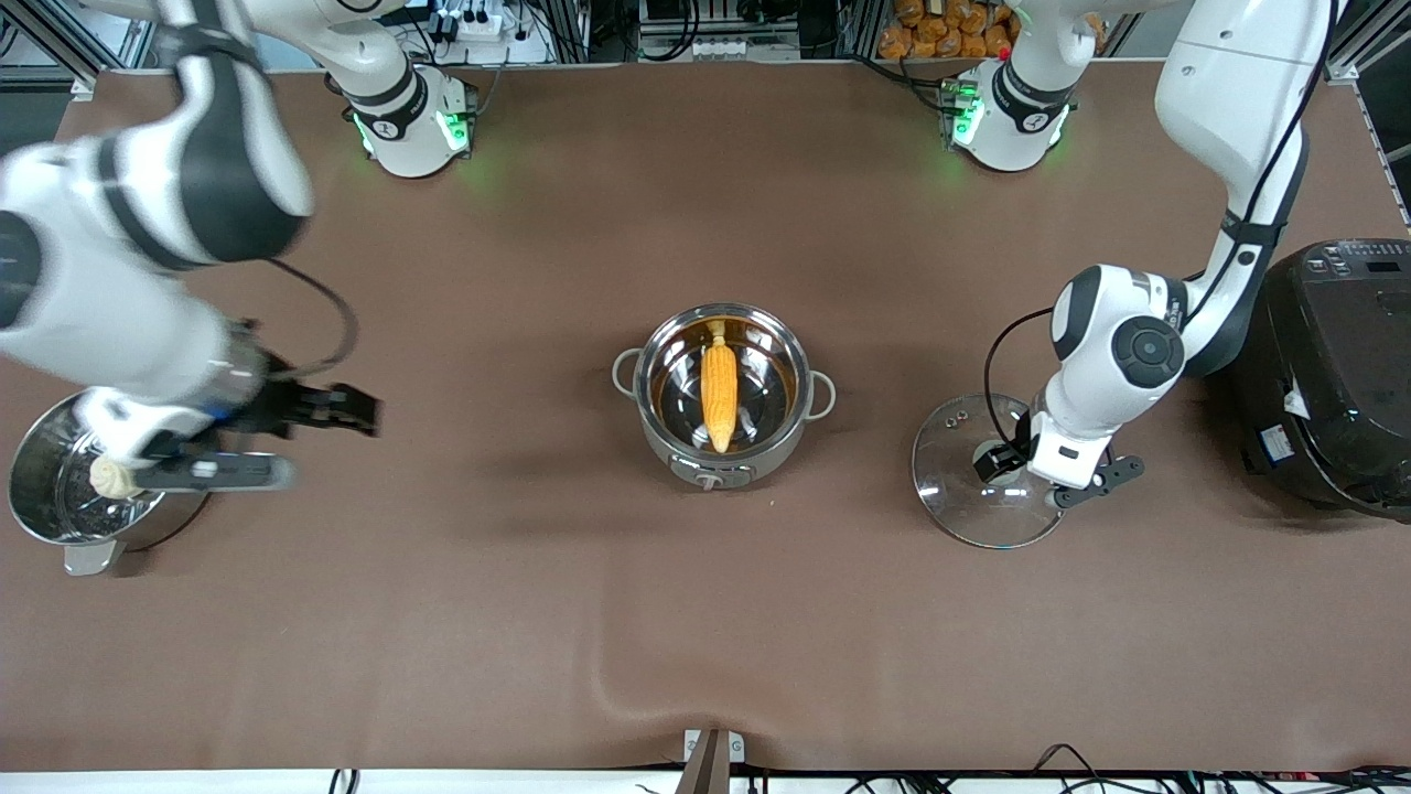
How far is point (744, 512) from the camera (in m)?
1.063
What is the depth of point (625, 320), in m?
1.180
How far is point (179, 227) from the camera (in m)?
0.468
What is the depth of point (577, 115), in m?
1.313
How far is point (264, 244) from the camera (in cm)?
49.4
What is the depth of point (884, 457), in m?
1.089
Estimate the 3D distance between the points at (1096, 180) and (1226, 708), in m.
0.835
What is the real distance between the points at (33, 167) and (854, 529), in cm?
93.4
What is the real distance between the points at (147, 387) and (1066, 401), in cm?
80.5
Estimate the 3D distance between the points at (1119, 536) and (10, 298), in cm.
119.1
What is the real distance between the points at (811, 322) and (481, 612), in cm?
66.0
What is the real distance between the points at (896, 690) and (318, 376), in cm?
99.0
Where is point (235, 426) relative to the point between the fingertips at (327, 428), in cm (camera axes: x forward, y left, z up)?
-14.6, 0.0, 0.8
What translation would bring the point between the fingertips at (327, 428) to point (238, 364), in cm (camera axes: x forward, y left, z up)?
-19.6, -3.5, 5.6
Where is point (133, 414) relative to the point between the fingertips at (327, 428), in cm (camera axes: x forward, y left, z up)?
-21.5, 2.9, 2.0
